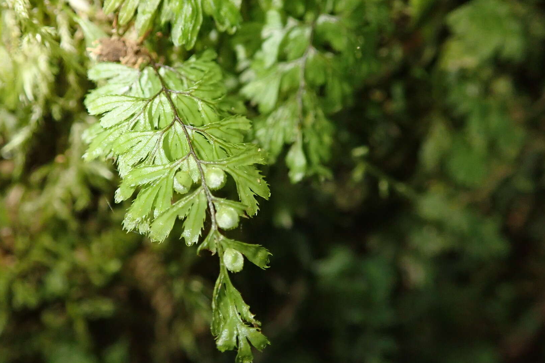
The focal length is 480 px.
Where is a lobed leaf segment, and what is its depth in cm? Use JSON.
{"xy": [184, 171], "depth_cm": 5.8}
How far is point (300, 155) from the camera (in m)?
0.078
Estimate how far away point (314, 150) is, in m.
0.079
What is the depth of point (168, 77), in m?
0.069
